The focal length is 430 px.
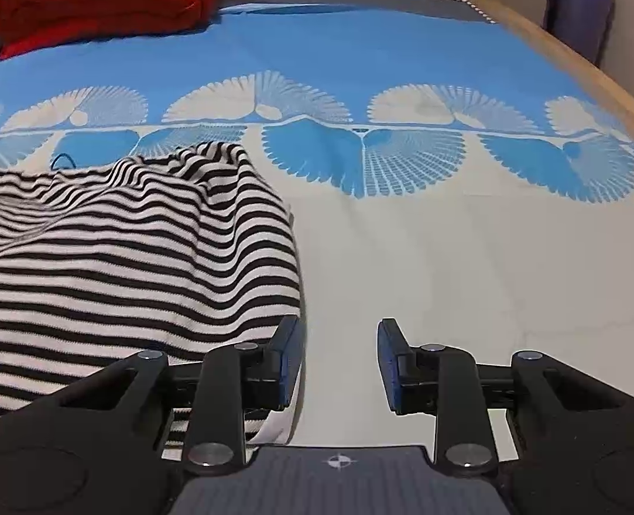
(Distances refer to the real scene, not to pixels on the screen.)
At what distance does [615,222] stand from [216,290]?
1.449 ft

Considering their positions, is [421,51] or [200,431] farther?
[421,51]

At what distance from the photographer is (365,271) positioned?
376 millimetres

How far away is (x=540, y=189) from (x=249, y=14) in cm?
85.4

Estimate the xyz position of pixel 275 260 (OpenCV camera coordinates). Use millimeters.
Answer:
(-32, 2, 343)

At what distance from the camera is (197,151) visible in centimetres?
42.2

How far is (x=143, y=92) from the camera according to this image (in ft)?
2.125

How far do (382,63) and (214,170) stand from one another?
0.490 m

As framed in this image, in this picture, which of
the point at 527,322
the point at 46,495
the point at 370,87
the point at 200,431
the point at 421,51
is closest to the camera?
the point at 46,495

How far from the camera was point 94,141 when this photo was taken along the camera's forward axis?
1.763 ft

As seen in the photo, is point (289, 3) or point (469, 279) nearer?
point (469, 279)

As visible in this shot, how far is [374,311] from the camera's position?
345 millimetres

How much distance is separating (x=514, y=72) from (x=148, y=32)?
813 millimetres

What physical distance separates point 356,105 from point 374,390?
45.2cm

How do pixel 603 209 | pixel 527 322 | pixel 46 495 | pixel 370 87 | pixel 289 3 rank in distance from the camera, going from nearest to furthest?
pixel 46 495
pixel 527 322
pixel 603 209
pixel 370 87
pixel 289 3

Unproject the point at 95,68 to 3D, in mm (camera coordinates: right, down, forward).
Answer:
(-444, -364, 733)

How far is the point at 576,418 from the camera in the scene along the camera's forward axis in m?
0.061

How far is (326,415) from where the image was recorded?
279mm

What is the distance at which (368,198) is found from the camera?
454 mm

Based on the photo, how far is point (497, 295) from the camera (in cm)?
35.8

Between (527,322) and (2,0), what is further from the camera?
(2,0)

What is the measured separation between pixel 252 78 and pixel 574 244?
1.795 feet

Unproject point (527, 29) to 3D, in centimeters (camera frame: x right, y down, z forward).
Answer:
(54.2, -58.6, 93.5)
